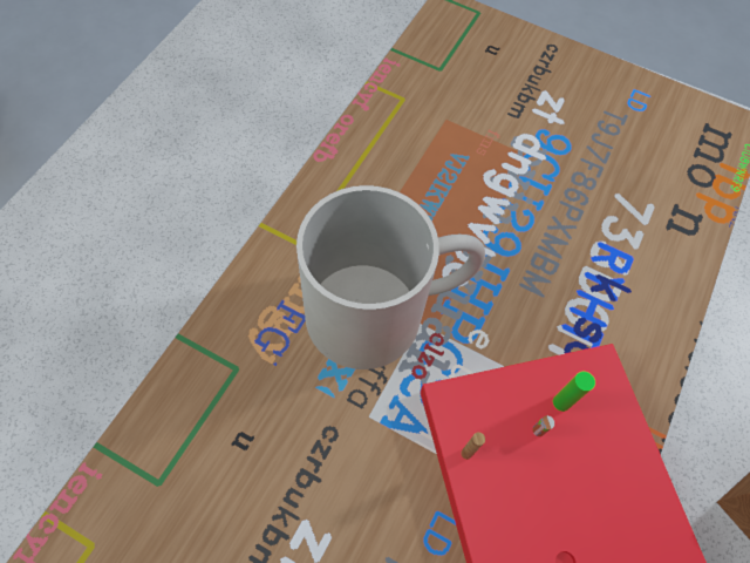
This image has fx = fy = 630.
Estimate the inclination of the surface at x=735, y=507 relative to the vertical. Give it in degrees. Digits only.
0
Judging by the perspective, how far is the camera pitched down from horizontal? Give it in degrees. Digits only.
63
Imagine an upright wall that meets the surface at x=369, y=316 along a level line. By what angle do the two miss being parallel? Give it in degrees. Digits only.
0
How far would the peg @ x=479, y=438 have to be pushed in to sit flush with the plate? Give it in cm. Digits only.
3.7
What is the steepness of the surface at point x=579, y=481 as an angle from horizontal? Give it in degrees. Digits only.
0
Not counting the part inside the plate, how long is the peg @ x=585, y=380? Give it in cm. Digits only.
4.2
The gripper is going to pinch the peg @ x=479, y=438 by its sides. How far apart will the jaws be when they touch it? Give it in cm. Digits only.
0.7
